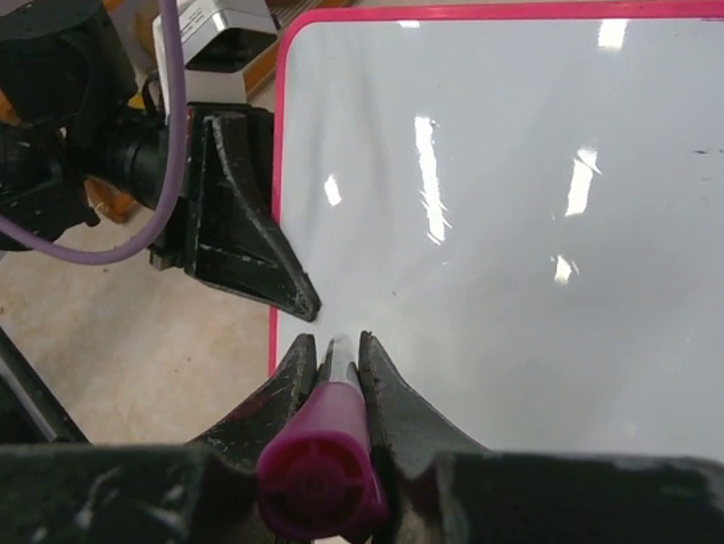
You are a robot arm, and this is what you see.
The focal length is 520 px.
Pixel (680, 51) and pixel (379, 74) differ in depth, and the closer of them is pixel (680, 51).
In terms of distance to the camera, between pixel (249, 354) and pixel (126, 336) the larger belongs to pixel (126, 336).
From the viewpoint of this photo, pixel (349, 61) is 24.3 cm away.
